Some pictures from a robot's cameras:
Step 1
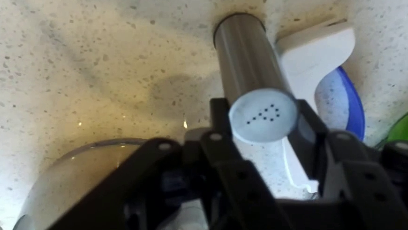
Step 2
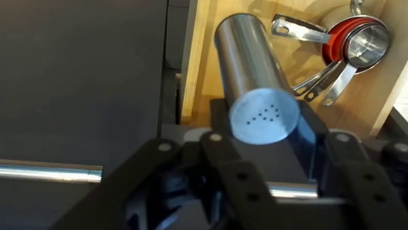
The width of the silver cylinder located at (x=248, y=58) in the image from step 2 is 2.9 centimetres.
